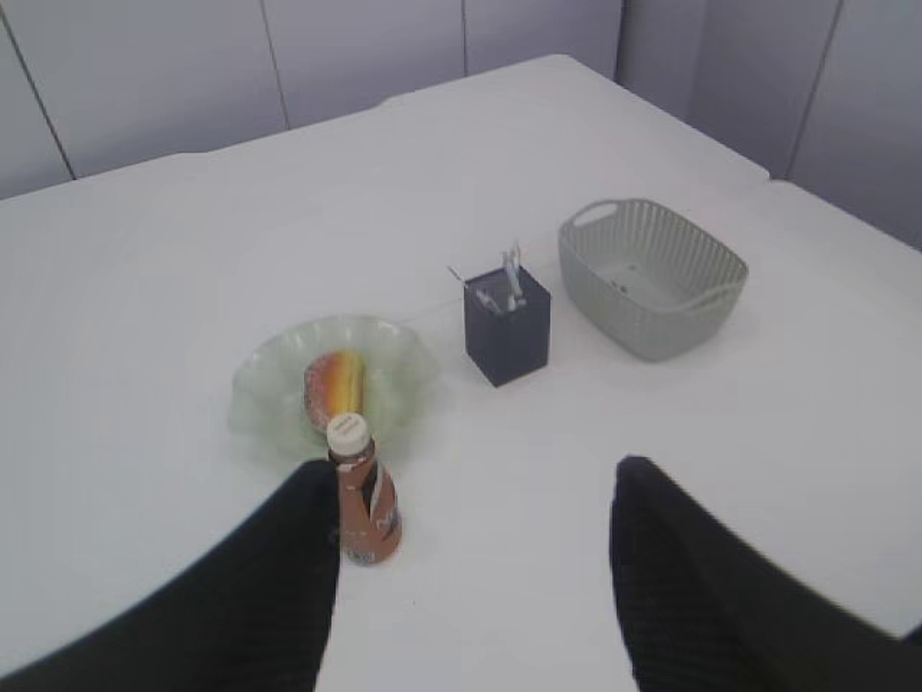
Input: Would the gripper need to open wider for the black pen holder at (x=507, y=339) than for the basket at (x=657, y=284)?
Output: no
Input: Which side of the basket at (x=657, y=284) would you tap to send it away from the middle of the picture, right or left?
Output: left
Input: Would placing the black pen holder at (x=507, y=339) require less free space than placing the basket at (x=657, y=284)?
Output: yes
